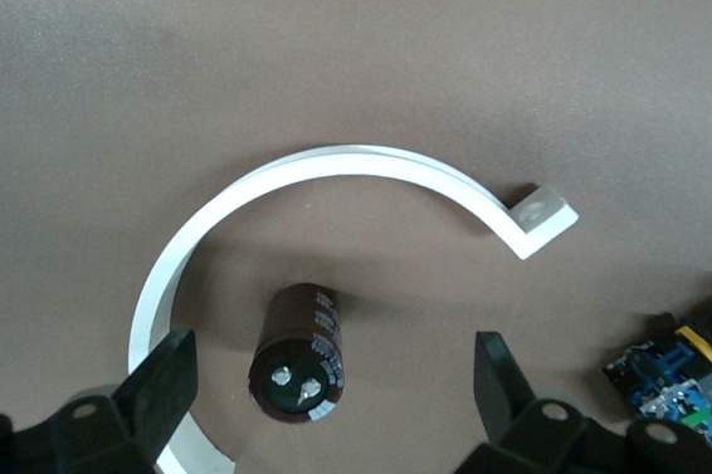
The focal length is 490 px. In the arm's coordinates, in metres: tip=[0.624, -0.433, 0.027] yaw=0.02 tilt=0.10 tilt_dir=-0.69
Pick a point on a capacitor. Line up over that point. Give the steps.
Capacitor: pixel (300, 355)
Spot straight below the gripper: (335, 361)
Error right in the picture: about -0.011 m
Error up in the picture: about 0.010 m
Picture right, in the arm's axes = (cos(yaw), sin(yaw)) = (cos(0.02), sin(0.02)) = (1.000, 0.020)
Picture up, in the arm's axes = (-sin(yaw), cos(yaw)) = (-0.020, 1.000)
Move = error right * picture right + error up * picture up = -0.011 * (1.000, 0.020) + 0.010 * (-0.020, 1.000) = (-0.011, 0.010) m
Target = tip + move = (0.624, -0.433) + (-0.011, 0.010) = (0.613, -0.423) m
Length of the move = sqrt((-0.011)^2 + 0.010^2) = 0.015 m
Lined up before the move (within 0.02 m)? 0.015 < 0.02, so yes
